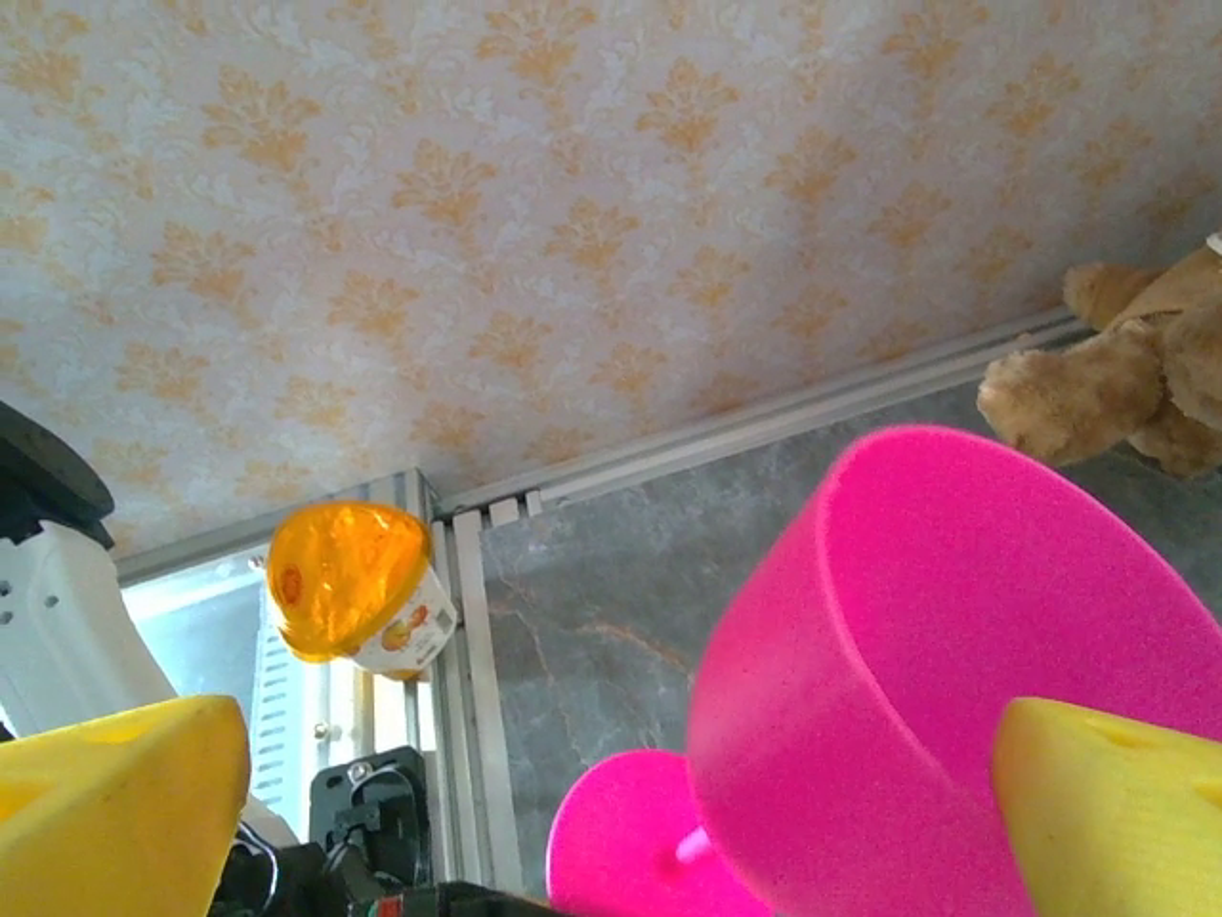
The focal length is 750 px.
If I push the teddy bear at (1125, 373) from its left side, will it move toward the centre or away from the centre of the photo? away from the centre
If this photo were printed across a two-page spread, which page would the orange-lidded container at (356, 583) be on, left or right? left
